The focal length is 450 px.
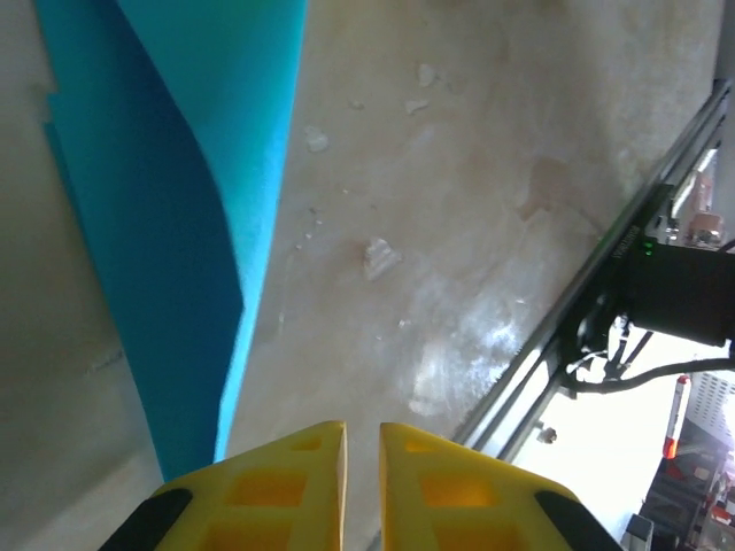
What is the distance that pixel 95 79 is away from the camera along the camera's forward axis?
76 millimetres

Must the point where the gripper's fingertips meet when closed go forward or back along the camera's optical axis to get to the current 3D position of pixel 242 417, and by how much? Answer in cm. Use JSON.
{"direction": "forward", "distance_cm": 2.2}

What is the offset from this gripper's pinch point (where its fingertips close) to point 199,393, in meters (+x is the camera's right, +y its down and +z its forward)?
(-0.030, -0.014, -0.012)

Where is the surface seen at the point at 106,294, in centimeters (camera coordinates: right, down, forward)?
(-4.8, 0.3, 8.5)

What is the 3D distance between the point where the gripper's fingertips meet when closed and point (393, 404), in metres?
0.071

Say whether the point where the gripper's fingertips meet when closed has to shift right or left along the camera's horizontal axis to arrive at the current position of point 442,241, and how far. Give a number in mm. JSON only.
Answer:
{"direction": "right", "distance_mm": 29}

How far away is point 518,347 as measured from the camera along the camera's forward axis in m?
0.232

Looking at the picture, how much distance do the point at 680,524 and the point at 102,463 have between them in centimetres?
348.3

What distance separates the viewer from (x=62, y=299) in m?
0.081

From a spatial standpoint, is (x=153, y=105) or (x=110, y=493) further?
(x=110, y=493)

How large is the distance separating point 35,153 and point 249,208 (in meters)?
0.036

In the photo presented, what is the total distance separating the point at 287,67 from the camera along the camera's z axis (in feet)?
0.272

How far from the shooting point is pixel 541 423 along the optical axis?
28.0 cm

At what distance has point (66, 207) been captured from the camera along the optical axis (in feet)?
0.257

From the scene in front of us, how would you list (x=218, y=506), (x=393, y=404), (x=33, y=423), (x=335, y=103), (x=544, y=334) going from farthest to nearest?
(x=544, y=334) → (x=393, y=404) → (x=335, y=103) → (x=33, y=423) → (x=218, y=506)

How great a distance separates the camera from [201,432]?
84 mm

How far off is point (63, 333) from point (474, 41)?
5.78 inches

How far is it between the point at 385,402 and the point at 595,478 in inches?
14.56

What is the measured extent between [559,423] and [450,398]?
0.155 metres

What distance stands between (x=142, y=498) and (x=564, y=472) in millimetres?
332

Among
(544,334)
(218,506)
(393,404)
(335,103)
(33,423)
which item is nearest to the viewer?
(218,506)

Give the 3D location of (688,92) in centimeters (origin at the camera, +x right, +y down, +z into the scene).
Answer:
(27.2, -15.5, 37.0)

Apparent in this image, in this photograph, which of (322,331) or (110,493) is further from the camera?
(322,331)

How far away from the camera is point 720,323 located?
27.1 cm

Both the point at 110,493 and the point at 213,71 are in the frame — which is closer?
the point at 213,71

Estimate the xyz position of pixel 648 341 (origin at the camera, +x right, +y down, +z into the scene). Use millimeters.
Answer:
(262, 56, 406)

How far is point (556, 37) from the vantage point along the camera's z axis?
191mm
